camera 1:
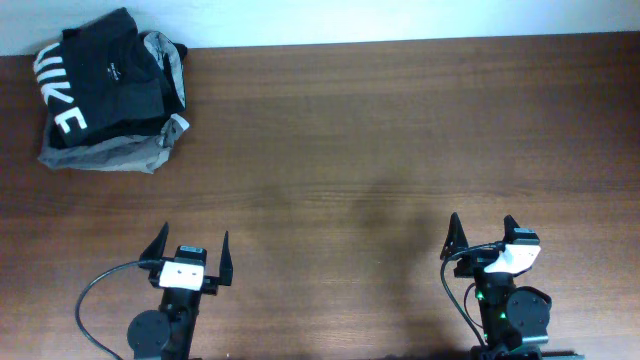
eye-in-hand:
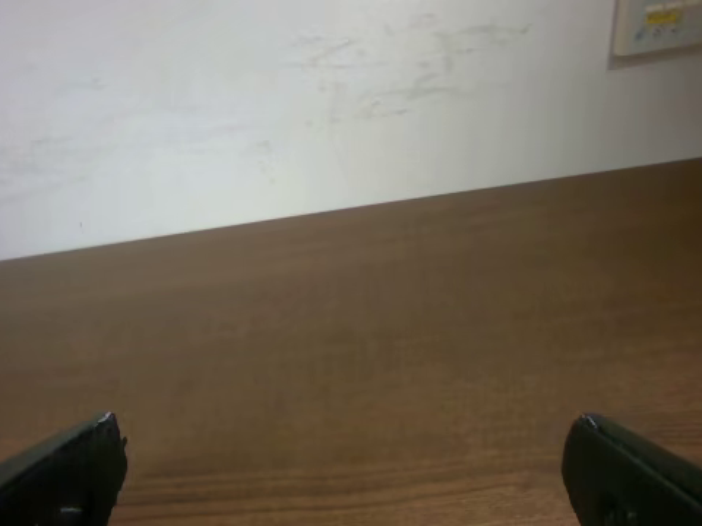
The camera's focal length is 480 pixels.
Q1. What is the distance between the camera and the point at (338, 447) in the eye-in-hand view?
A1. 30.3 cm

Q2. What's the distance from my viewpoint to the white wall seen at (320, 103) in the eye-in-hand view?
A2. 56.8 cm

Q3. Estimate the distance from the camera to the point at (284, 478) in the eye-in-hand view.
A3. 28.9 cm

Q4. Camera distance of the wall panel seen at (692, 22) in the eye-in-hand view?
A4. 53.6 cm

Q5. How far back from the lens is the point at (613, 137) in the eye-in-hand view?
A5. 60.4 cm

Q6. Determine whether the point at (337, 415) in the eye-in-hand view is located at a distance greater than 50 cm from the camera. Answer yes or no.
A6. No

